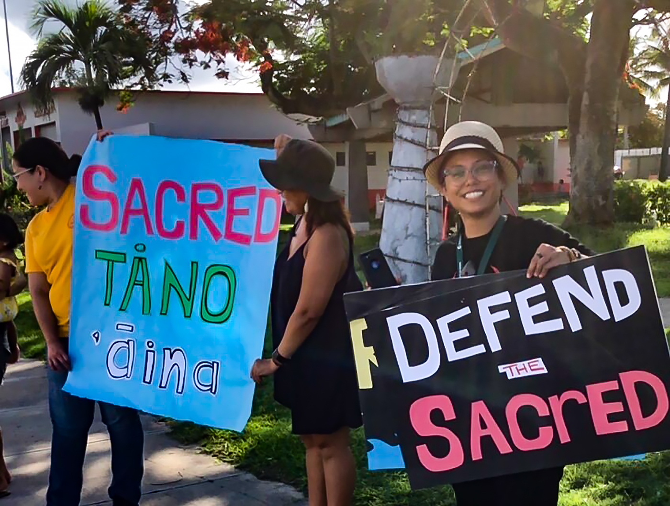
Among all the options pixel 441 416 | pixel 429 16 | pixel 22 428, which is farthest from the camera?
pixel 429 16

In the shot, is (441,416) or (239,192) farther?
(239,192)

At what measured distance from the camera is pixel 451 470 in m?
2.31

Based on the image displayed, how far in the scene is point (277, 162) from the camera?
3.02 metres

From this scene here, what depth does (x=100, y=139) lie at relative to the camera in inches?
138

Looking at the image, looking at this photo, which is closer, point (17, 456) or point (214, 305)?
point (214, 305)

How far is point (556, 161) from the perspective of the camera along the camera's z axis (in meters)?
45.5

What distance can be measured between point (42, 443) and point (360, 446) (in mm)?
2178

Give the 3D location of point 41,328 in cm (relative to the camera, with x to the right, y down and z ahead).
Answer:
(-136, 35, 349)

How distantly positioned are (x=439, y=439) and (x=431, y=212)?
4449mm

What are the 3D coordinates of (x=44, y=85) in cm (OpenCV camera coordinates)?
(-733, -421, 1898)

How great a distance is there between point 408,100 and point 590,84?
748 cm

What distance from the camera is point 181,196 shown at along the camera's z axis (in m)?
3.39

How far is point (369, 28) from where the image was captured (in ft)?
29.1

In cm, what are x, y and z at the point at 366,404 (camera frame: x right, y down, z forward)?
(10, 48, 238)

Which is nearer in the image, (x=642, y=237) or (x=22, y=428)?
(x=22, y=428)

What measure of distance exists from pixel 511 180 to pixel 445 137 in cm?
27

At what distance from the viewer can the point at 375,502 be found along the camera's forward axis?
3.75m

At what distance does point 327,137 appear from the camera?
19891 millimetres

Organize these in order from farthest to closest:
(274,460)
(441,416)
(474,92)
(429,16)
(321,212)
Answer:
(474,92) > (429,16) > (274,460) > (321,212) > (441,416)

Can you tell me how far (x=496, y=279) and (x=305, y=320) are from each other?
37.1 inches

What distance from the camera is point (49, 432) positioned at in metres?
5.27

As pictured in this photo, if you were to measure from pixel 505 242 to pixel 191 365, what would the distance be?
1.58m
